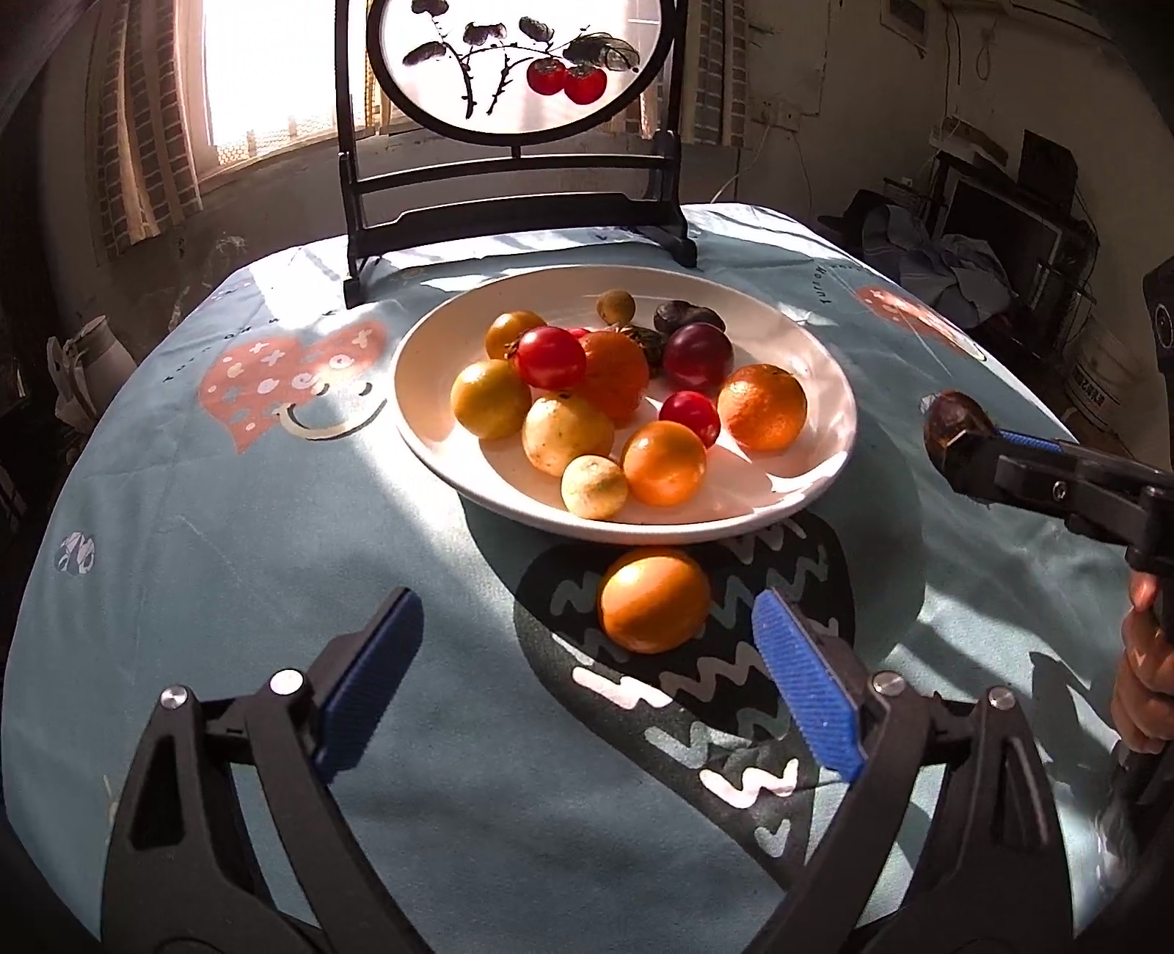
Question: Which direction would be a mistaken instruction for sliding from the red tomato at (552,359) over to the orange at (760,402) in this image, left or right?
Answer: left

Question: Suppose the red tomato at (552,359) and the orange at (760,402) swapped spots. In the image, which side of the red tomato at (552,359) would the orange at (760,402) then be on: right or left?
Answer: left

